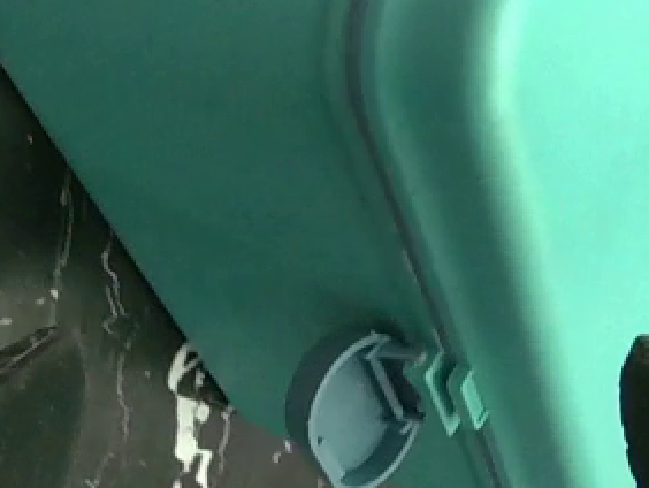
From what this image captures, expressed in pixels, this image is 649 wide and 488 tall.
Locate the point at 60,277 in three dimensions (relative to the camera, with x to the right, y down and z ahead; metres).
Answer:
(-0.080, 0.010, 0.278)

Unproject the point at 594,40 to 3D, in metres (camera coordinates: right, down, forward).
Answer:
(0.055, -0.042, 0.182)

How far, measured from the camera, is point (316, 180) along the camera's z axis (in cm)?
19.1

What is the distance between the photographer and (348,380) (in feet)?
0.72

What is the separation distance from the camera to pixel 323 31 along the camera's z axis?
16.6 centimetres

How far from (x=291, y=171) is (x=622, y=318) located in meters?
0.10

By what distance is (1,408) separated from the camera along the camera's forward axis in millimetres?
119

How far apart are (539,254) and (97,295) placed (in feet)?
0.53

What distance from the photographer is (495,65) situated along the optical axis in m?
0.15

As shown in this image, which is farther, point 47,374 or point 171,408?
point 171,408

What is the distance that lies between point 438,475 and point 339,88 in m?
0.15

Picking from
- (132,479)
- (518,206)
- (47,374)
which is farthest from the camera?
(132,479)

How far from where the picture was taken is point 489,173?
166mm

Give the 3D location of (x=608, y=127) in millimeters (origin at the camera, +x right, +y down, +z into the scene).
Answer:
(63, -26, 197)

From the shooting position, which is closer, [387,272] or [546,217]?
[546,217]

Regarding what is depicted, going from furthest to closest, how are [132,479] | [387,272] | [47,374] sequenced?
[132,479] → [387,272] → [47,374]

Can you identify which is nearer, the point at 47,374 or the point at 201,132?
the point at 47,374

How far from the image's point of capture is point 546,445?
0.747ft

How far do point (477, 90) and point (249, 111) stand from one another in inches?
2.08

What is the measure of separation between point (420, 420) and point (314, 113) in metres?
0.10

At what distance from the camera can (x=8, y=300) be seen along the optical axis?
10.41 inches

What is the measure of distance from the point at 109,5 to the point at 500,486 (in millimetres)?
165

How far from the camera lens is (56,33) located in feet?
0.71
